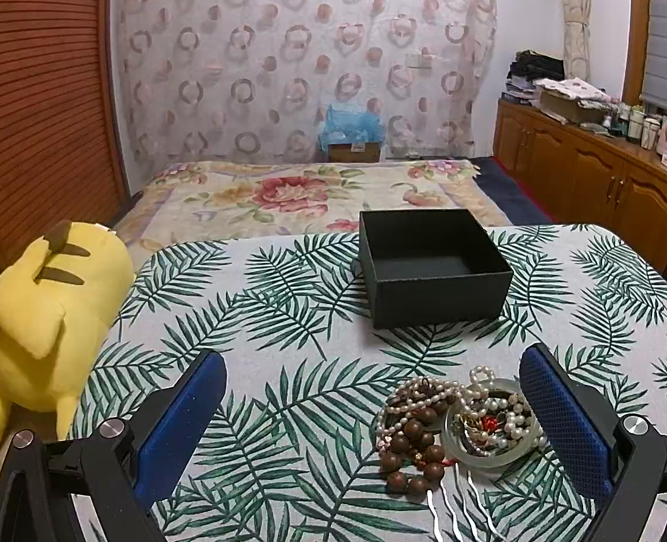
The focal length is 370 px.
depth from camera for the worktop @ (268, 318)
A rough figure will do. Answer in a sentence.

The camera sees the worktop @ (268, 318) at a depth of 14 inches.

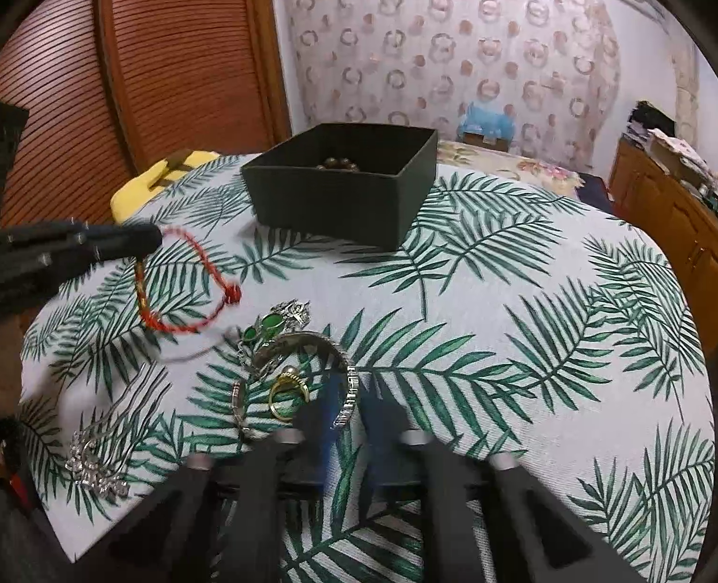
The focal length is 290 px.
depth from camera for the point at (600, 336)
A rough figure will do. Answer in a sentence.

The camera sees the point at (600, 336) at a depth of 5 inches.

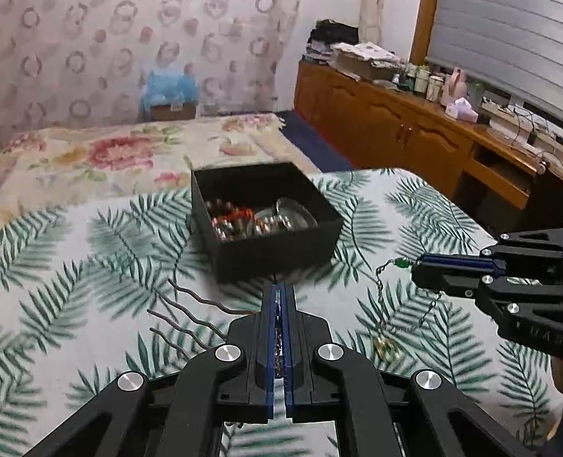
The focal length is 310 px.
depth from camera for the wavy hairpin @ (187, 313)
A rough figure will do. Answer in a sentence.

The camera sees the wavy hairpin @ (187, 313) at a depth of 10 inches.

